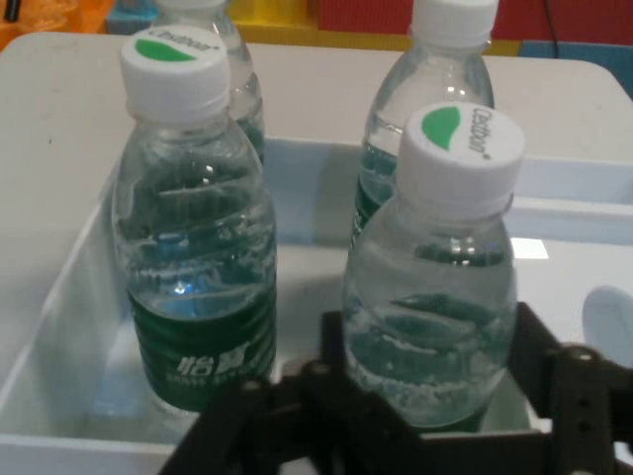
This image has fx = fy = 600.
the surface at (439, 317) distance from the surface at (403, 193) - 3.7 centimeters
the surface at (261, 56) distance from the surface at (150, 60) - 43.4 centimeters
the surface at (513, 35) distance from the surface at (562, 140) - 44.3 centimeters
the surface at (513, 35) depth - 88.8 centimeters
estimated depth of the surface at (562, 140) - 51.0 centimeters
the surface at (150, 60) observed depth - 17.2 centimeters
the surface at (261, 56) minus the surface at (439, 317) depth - 41.9 centimeters
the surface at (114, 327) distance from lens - 31.7 centimeters
